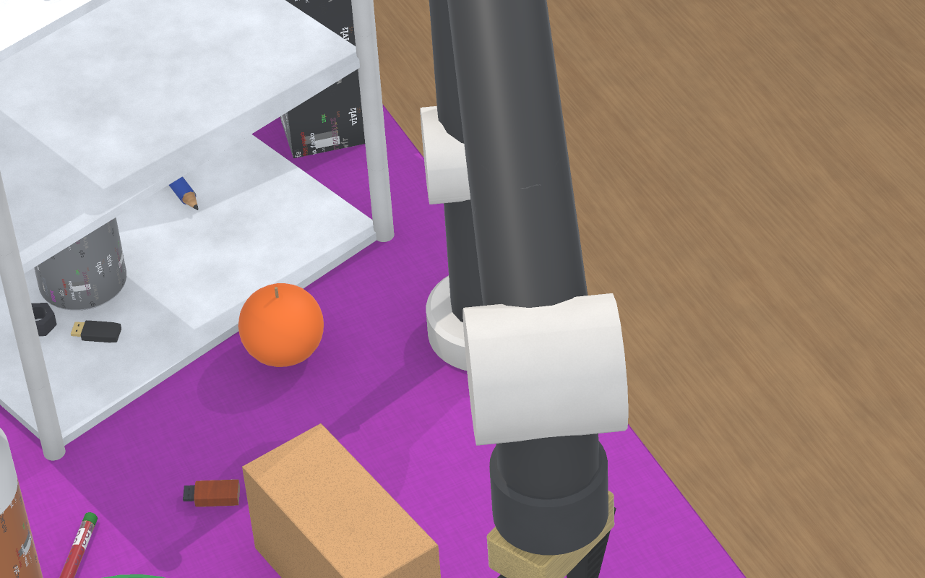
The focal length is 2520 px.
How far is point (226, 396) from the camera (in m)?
2.022
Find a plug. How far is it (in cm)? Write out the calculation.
Pixel: (213, 493)
Edges: (183, 494), (239, 492)
Span in the image = sqrt((239 - 183)^2 + (494 - 492)^2) = 56 px
Actual span: about 4.4 cm
Depth = focal length * actual span / span in the image = 2520 * 4.4 / 56 = 198.0 cm
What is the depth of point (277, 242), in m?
2.137
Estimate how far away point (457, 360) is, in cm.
202.1
